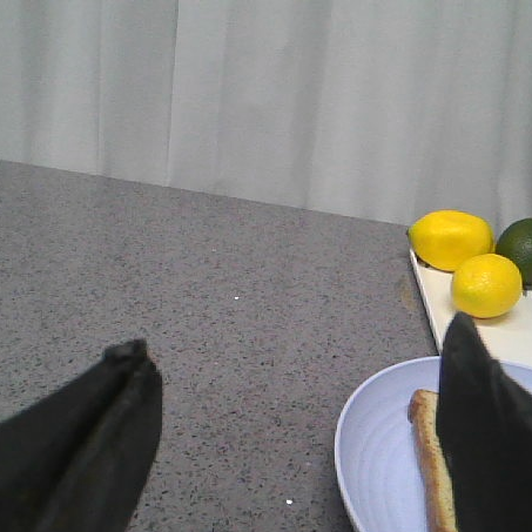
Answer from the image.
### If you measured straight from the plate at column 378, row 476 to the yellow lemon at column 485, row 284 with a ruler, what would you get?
235 millimetres.

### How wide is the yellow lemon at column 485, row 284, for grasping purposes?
62 millimetres.

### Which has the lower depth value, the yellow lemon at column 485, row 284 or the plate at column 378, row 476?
The plate.

